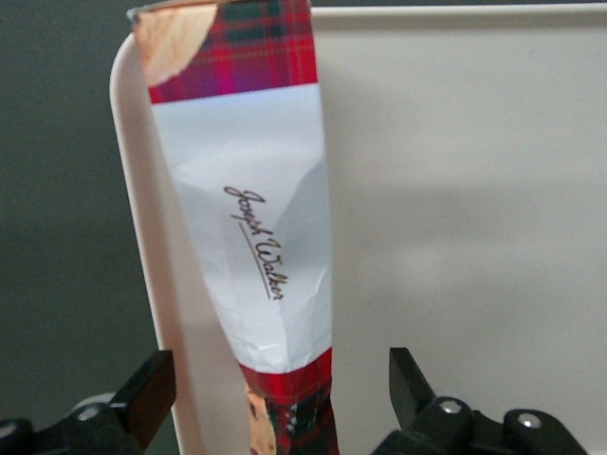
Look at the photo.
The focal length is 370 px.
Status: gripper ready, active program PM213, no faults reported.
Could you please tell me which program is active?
The active program is PM213.
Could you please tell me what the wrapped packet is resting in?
A pale beige tray
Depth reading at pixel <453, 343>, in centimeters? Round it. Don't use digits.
Twenty-one centimetres
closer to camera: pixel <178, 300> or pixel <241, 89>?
Pixel <241, 89>
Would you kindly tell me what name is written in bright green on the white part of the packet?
The writing is brown rather than green, and it reads "Joseph Walker".
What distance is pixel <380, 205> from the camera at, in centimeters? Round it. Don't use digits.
Eighteen centimetres
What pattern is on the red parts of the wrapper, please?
A tartan plaid
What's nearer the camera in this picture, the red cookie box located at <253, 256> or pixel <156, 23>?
Pixel <156, 23>
